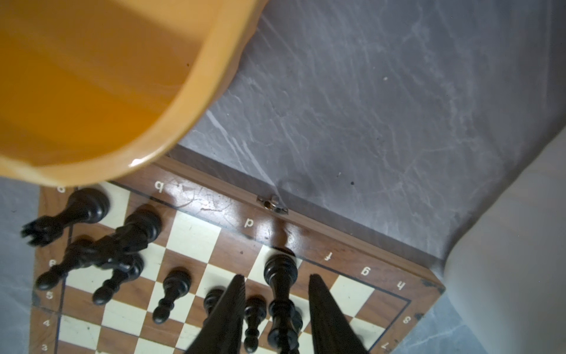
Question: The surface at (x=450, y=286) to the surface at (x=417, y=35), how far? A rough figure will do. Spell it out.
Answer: One hundred forty millimetres.

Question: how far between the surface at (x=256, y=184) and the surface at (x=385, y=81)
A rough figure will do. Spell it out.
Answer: Eighty-seven millimetres.

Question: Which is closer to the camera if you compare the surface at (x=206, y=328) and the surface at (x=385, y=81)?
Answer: The surface at (x=206, y=328).

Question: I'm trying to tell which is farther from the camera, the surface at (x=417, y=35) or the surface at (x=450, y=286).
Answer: The surface at (x=450, y=286).

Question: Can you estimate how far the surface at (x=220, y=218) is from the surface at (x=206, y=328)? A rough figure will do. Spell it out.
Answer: Fifty-two millimetres.

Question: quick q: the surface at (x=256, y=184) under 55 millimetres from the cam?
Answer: No.

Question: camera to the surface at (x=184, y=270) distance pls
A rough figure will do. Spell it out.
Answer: One hundred twenty-one millimetres.

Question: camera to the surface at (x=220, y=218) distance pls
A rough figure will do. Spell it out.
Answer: One hundred ten millimetres.

